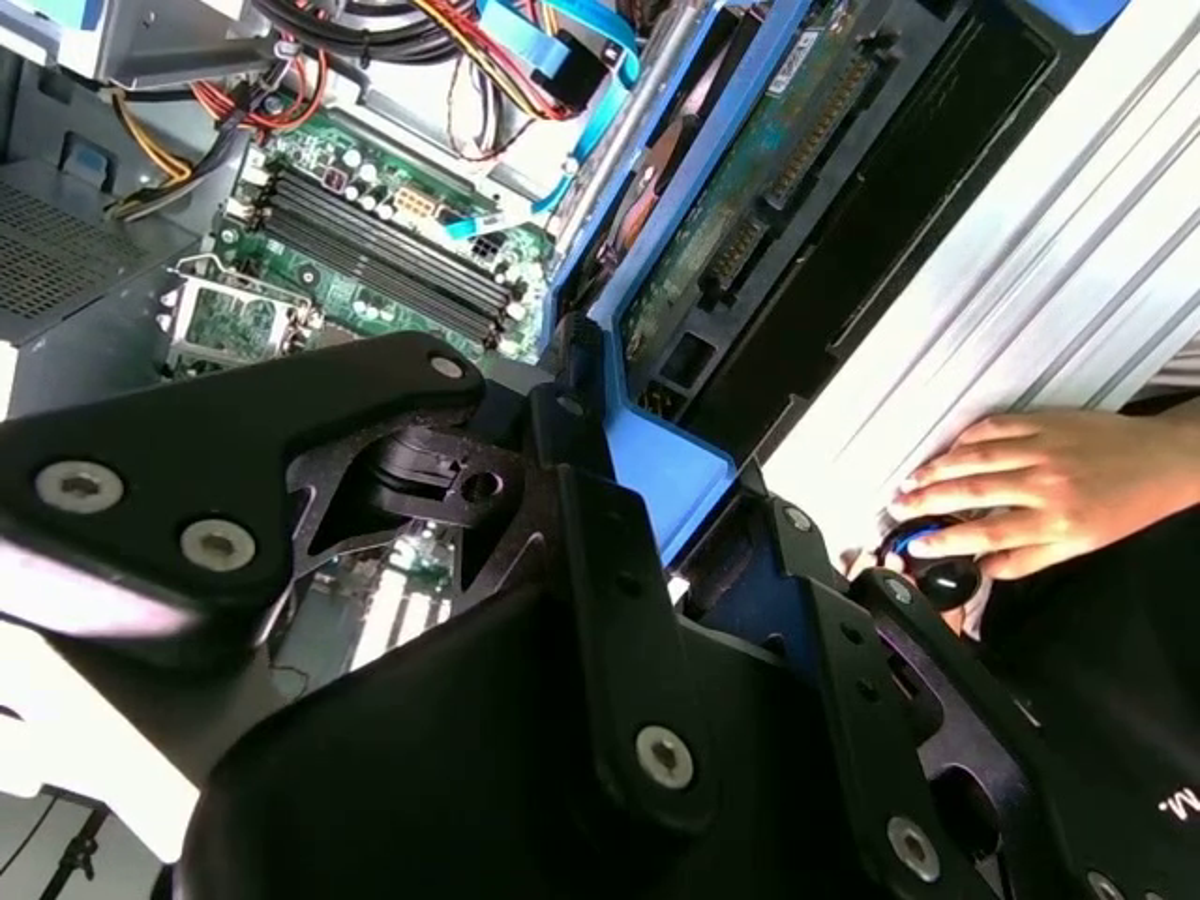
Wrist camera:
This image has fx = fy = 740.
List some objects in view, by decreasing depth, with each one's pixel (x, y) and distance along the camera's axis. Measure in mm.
- green motherboard: [499, 302], 400 mm
- black memory slot: [464, 282], 395 mm
- black memory slot: [291, 229], 379 mm
- black memory slot: [291, 212], 377 mm

